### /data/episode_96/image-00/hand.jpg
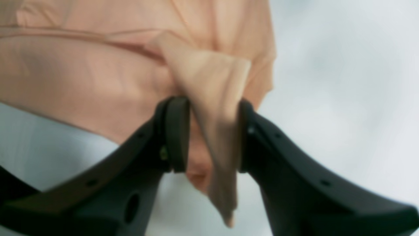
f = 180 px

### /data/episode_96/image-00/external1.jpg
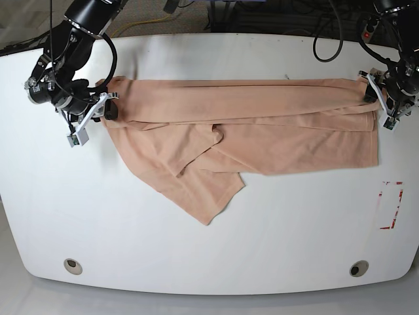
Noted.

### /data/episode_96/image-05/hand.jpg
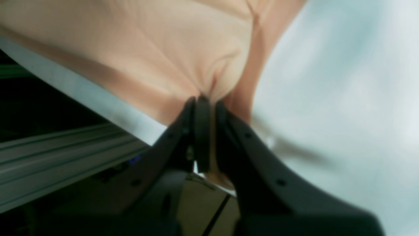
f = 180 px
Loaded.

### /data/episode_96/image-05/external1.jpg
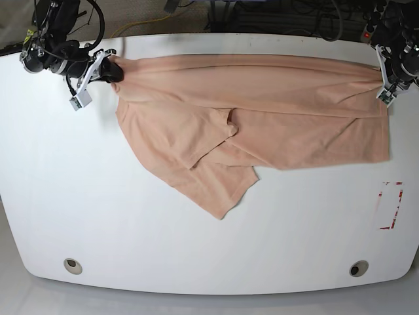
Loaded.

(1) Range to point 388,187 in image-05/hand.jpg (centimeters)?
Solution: 13.3
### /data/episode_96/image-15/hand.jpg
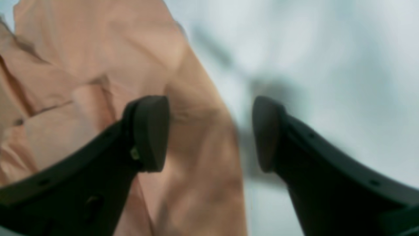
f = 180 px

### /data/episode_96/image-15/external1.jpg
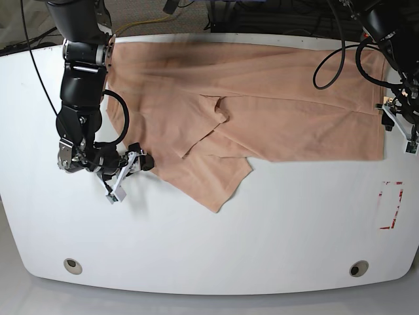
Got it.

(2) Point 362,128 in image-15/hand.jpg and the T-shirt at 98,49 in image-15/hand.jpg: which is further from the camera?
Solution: T-shirt at 98,49 in image-15/hand.jpg
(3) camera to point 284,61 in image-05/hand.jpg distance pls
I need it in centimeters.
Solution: 14.6
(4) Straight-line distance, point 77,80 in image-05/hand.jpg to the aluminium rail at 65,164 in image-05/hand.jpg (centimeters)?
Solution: 12.1
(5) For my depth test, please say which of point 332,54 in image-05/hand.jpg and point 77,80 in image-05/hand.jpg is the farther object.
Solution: point 77,80 in image-05/hand.jpg
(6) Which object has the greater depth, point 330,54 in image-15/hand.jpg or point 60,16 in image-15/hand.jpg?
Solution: point 60,16 in image-15/hand.jpg
